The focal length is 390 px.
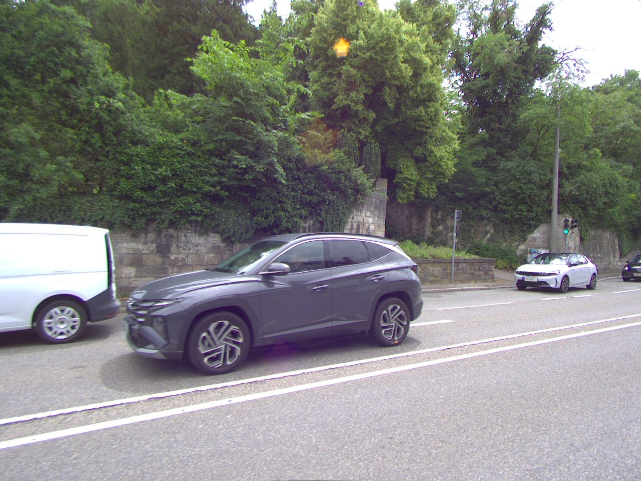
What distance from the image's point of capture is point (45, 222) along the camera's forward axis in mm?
9431

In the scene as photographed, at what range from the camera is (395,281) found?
6.04 m

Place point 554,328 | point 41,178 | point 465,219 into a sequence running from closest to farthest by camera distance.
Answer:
point 554,328
point 41,178
point 465,219

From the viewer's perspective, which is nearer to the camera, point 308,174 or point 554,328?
point 554,328

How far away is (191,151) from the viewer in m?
11.0

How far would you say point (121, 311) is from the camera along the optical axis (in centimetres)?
656

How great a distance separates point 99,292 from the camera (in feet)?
20.3

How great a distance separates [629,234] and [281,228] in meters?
32.8

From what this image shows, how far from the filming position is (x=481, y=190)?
26.8 metres

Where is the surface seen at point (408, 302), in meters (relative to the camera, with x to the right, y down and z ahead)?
(1.36, 0.93, 6.15)

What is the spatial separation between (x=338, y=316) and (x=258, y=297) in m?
1.22

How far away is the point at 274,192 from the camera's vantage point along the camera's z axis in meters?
12.0

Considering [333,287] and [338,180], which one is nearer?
[333,287]

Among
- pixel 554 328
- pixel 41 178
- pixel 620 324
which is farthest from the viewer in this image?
pixel 41 178

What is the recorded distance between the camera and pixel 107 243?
21.1 ft

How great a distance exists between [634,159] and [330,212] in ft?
97.9

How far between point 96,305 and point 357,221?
32.0ft

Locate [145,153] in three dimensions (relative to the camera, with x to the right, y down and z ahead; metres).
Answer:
(-4.59, -2.19, 10.29)

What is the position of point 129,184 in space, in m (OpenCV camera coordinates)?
(-4.95, -1.39, 10.15)

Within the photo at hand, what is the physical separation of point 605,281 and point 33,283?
2236 cm

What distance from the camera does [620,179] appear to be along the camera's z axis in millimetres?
26393

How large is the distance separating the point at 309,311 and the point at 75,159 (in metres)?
7.86

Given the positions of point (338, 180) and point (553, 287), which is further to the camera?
point (553, 287)
